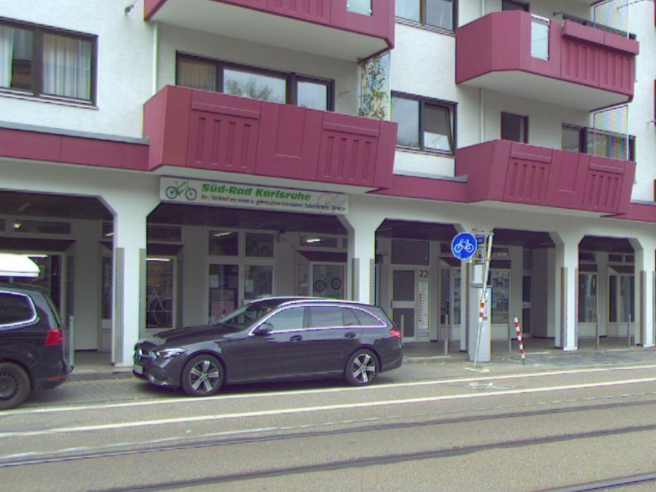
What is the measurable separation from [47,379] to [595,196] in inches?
527

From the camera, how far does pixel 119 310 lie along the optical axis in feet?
45.5

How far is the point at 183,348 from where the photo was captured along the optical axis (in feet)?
38.1

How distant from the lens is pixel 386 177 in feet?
51.2

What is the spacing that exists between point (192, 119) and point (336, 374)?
4974mm

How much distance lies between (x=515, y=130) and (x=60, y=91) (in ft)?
36.8

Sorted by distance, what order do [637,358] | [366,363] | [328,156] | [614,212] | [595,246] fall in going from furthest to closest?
[595,246] → [614,212] → [637,358] → [328,156] → [366,363]

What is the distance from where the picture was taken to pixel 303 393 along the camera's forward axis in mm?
11247

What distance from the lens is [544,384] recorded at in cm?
1193

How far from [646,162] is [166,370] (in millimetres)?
15761

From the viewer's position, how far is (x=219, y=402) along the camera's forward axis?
33.4 feet

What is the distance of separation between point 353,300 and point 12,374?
18.3 feet

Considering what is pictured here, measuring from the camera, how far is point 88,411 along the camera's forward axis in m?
9.45

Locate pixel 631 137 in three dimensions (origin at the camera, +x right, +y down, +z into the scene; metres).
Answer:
(8.61, -2.96, 21.10)

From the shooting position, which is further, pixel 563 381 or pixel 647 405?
pixel 563 381

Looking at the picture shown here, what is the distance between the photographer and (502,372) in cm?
1387

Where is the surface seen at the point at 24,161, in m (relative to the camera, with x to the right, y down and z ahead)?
(-5.11, -1.36, 13.26)

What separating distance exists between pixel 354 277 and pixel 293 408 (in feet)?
23.1

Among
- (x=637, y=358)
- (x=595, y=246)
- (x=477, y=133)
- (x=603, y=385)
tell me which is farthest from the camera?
(x=595, y=246)

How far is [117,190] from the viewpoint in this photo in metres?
14.0

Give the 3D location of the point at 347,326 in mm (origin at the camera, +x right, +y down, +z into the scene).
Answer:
(358, 1344, 13012)

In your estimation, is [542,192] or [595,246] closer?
[542,192]
